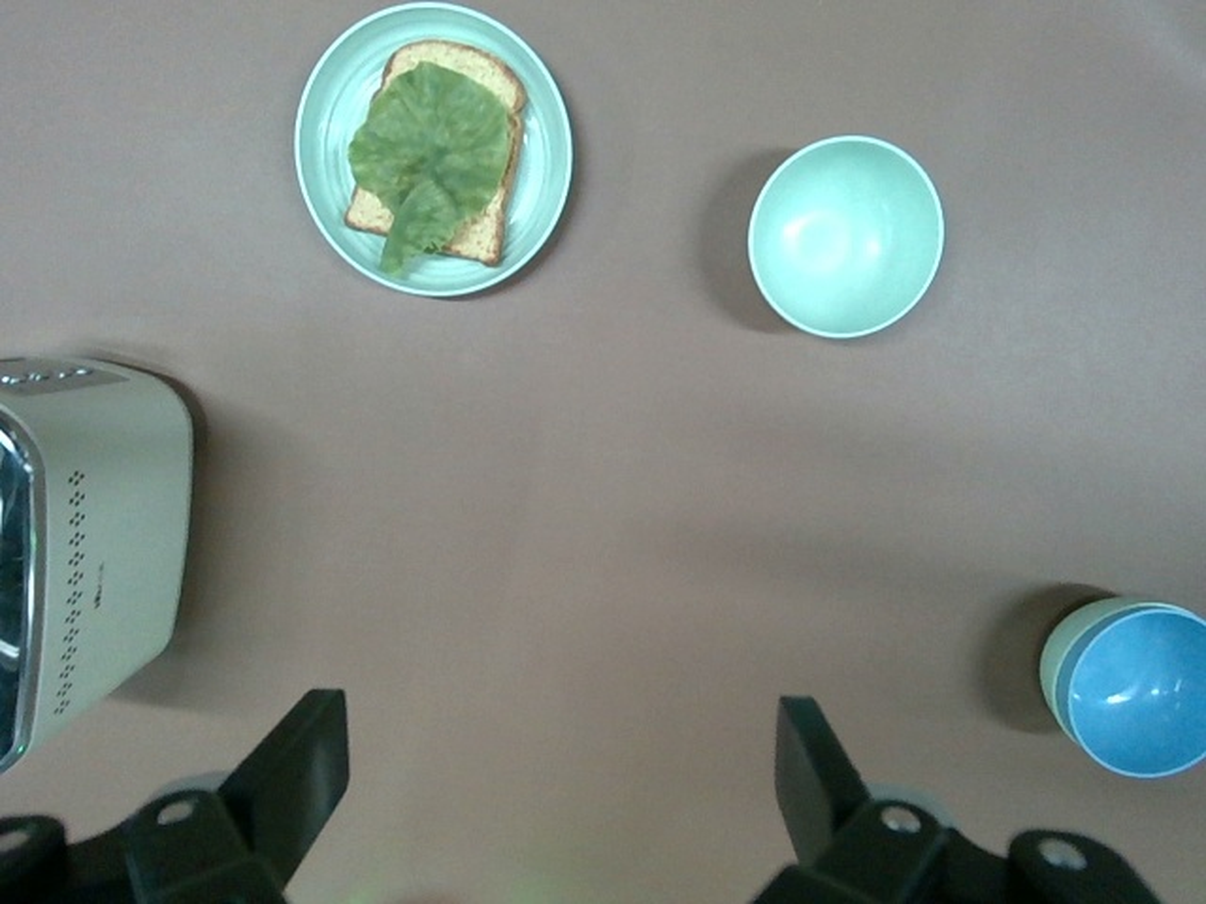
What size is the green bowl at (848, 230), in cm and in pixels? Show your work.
Real size ≈ 13.4 cm
Opposite edges: (774, 308), (918, 165)
Size in pixels = √((918 − 774)² + (308 − 165)²) = 203 px
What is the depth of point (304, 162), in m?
0.52
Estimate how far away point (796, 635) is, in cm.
61.7
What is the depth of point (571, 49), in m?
0.53
